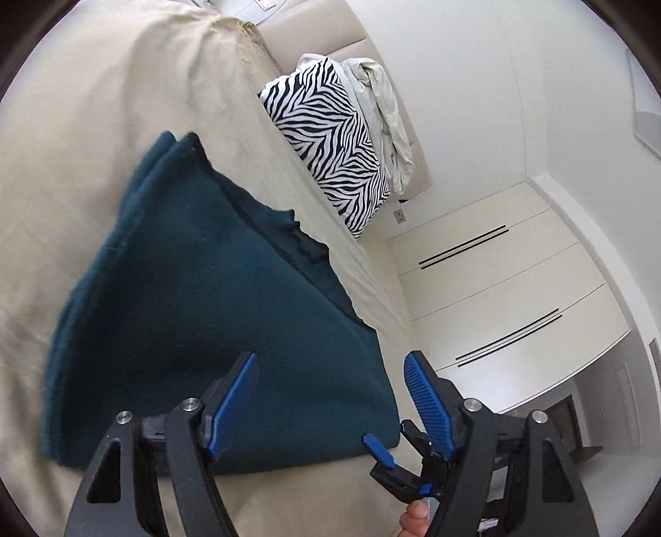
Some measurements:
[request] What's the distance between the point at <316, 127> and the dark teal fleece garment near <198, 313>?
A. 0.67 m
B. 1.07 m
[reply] A
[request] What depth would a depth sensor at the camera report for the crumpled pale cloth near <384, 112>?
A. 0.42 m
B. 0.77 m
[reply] B
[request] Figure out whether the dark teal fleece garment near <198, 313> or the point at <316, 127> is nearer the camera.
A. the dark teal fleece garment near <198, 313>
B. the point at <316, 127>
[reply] A
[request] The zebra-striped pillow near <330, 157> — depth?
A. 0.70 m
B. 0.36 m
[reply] A
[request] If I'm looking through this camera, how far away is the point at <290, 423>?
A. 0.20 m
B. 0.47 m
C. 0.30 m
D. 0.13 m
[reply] A
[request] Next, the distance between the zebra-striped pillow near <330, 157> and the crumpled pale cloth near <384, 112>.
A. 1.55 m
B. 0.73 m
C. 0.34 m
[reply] C
